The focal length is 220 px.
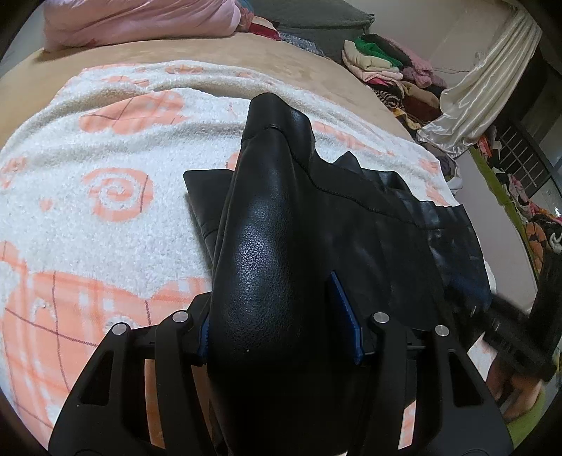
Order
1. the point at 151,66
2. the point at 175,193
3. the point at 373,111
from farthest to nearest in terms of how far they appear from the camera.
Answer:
the point at 373,111, the point at 151,66, the point at 175,193

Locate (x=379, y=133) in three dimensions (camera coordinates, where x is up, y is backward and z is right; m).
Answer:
(0.256, -0.530, 0.280)

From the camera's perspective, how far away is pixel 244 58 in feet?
1.625

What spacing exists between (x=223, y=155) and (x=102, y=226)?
5.52 inches

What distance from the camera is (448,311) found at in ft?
0.565

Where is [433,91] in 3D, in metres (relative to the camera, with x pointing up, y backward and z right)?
(1.112, -1.207, 1.281)

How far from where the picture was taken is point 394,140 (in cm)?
56.3

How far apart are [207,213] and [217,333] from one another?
0.082 meters

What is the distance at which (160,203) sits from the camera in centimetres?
15.4

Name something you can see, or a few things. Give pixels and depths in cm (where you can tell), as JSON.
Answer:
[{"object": "garment", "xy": [404, 239], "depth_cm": 19.5}, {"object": "cream curtain", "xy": [485, 81]}]

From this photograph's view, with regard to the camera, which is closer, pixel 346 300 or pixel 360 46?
pixel 346 300

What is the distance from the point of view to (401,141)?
23.19 inches

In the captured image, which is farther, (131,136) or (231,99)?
(231,99)

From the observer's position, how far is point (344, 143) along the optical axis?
1.129 ft

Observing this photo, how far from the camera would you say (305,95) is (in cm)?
40.6

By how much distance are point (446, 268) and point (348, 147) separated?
0.253 m

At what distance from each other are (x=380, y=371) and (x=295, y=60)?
40.24 inches

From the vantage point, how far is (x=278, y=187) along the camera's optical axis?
4.24 inches
